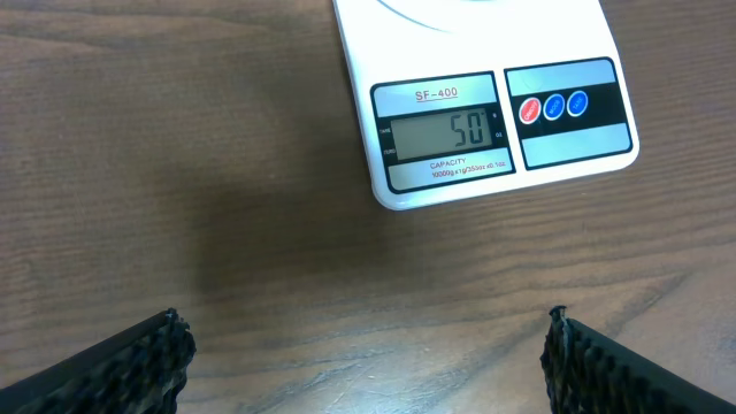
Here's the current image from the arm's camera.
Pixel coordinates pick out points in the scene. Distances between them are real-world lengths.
The distance separating the spot at (197, 192) and the spot at (128, 135) is roughly 4.6cm.
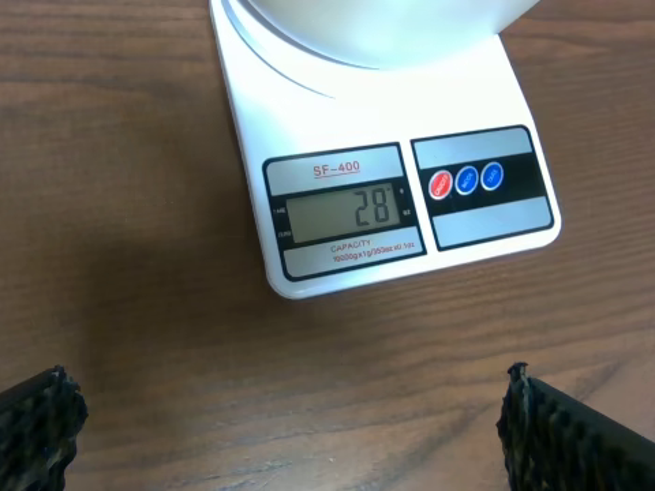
The distance separating the spot at (313, 145) and the spot at (580, 89) is roughly 18.7cm.
